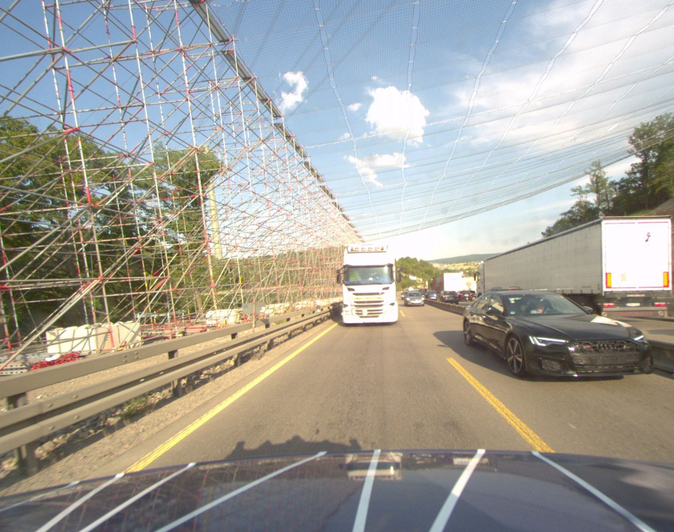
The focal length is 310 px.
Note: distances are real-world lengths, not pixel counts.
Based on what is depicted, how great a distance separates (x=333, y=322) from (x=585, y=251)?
1223 centimetres

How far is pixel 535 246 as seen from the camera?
1555 cm

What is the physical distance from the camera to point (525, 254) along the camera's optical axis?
55.2 feet

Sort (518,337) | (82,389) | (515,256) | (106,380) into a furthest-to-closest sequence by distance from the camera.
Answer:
(515,256) > (518,337) > (106,380) > (82,389)

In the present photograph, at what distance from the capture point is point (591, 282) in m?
11.0

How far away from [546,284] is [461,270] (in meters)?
30.0

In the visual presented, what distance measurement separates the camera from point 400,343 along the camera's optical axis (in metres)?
9.25

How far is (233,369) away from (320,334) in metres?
5.80

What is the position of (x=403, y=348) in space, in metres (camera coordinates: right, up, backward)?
(1.95, -2.36, -8.49)

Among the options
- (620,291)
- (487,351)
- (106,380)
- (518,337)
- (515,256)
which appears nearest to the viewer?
(106,380)

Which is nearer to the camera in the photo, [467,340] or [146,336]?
[467,340]

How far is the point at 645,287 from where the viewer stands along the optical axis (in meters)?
10.1

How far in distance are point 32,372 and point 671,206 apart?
366ft

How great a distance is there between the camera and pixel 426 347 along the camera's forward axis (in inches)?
334

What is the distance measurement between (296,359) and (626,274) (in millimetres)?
12334

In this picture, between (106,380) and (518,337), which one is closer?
(106,380)

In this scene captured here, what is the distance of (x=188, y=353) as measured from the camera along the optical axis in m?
5.29

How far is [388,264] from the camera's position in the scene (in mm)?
14148

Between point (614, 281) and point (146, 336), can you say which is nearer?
point (614, 281)

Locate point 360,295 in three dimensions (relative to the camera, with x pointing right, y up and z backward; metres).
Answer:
(1.12, -1.29, -13.04)

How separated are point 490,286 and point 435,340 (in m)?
15.8

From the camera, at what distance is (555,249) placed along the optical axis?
13687 millimetres

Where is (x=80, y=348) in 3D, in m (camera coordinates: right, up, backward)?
(-7.54, -2.54, -10.17)
